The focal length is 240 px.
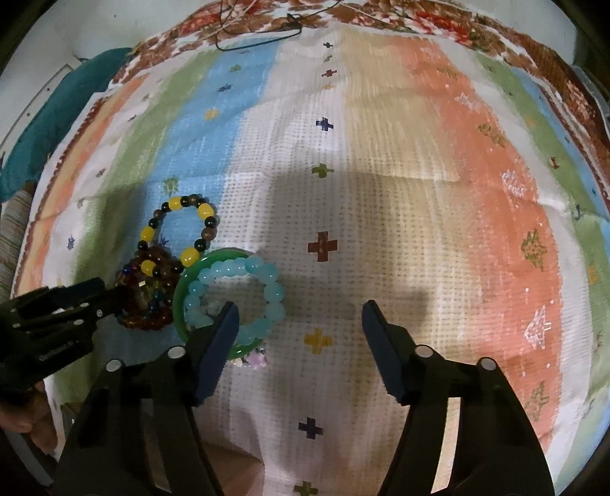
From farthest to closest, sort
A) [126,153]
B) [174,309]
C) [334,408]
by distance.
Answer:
[126,153] → [174,309] → [334,408]

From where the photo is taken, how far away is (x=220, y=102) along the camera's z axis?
0.780ft

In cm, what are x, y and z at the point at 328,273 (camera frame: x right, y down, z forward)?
(1.5, 1.5, 14.4)

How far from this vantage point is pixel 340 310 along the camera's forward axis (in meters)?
0.135

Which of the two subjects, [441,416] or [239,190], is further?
[239,190]

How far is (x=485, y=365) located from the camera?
0.060 m

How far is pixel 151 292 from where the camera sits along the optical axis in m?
0.154

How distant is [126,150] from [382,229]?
13.37 inches

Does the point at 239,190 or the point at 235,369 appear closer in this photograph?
the point at 235,369

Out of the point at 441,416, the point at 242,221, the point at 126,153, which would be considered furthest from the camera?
the point at 126,153

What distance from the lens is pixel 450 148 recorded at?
0.169m

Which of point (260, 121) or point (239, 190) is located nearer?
point (239, 190)

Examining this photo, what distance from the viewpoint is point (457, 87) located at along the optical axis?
211 millimetres

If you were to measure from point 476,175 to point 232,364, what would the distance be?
0.240 meters

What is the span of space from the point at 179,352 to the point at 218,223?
11.5 cm

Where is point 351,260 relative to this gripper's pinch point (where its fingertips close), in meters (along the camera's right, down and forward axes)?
(0.028, -0.030, 0.015)

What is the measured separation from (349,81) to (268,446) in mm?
341

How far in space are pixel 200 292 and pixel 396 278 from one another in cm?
13.0

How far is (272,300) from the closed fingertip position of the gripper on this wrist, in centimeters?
2.1

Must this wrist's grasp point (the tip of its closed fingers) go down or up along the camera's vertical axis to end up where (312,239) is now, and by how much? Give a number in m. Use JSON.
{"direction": "up", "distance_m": 0.043}

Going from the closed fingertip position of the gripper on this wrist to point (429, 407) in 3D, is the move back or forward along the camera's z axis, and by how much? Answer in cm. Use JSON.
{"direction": "back", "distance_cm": 8.1}

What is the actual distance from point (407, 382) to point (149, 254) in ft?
0.623

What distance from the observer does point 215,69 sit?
0.281 metres

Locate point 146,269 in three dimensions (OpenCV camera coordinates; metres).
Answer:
(-0.119, 0.015, 0.148)

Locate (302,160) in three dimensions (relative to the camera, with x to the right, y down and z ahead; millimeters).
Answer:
(-1, -70, 177)

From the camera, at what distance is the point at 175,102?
0.260 metres

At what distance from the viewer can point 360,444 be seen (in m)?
0.102
